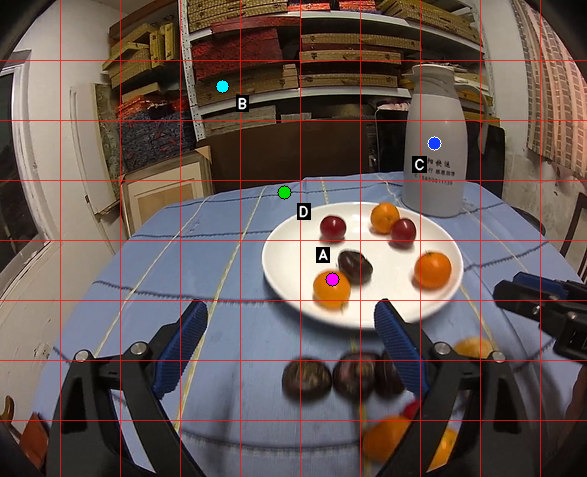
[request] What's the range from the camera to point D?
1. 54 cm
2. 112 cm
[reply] 1.
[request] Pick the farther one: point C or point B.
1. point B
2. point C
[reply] 1.
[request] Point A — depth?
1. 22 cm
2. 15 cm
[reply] 1.
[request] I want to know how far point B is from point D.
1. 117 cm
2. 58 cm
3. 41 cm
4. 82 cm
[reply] 4.
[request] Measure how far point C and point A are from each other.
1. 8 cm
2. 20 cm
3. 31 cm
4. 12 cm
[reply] 3.
